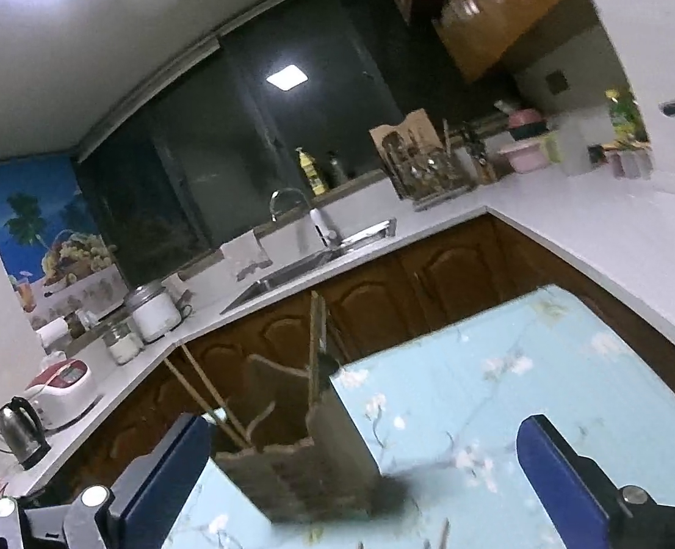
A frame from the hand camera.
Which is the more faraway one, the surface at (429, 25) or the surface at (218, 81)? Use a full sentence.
Between the surface at (429, 25) and the surface at (218, 81), the one lying at greater depth is the surface at (218, 81).
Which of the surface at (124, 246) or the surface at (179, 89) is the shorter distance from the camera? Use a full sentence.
Comparing how far the surface at (124, 246) and the surface at (179, 89) are from the camera, the nearer is the surface at (179, 89).
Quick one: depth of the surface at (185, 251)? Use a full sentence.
The camera's distance to the surface at (185, 251) comes out to 2.25 metres.
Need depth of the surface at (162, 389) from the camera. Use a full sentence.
The photo places the surface at (162, 389) at a depth of 1.42 metres.
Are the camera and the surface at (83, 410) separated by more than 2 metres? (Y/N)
N.
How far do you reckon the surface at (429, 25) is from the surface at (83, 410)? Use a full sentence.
The distance from the surface at (429, 25) to the surface at (83, 410) is 2.38 metres.
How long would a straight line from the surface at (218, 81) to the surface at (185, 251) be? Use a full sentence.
The estimated distance from the surface at (185, 251) to the surface at (218, 81) is 1.07 metres.
